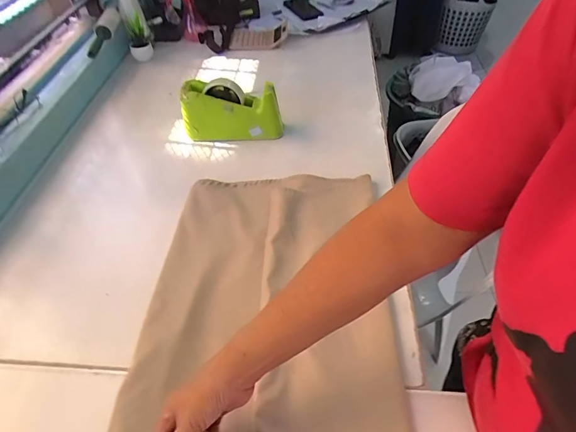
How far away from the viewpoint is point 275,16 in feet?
3.975

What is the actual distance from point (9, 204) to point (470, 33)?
250.4 centimetres

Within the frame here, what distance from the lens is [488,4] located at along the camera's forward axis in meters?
2.216

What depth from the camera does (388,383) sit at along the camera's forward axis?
1.574 feet

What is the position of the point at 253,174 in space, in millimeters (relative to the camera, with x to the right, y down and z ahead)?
(-72, -85, 798)

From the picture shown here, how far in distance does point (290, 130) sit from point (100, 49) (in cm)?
54.5

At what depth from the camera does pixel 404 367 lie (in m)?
0.490

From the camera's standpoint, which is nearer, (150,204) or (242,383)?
(242,383)

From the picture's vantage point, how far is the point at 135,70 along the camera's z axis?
102.3 centimetres

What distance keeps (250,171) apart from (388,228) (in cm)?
49.9

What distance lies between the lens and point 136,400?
0.454 meters

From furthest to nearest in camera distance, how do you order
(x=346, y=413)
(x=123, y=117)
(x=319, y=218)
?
(x=123, y=117)
(x=319, y=218)
(x=346, y=413)

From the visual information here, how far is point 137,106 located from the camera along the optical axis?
1013 mm

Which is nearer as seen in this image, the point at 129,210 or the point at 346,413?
the point at 346,413

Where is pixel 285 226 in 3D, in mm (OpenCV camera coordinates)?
(-5, 17, 628)

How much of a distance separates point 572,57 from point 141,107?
1.000 metres

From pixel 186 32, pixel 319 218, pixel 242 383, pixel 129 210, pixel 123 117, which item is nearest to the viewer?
pixel 242 383

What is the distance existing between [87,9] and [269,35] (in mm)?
511

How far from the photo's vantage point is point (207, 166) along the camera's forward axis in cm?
78.4

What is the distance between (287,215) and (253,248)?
3.10 inches

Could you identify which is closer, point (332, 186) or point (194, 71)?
point (332, 186)

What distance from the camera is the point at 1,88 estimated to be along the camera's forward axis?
2.784 feet

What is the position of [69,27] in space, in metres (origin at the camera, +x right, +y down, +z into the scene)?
(-0.604, -0.522, 1.071)
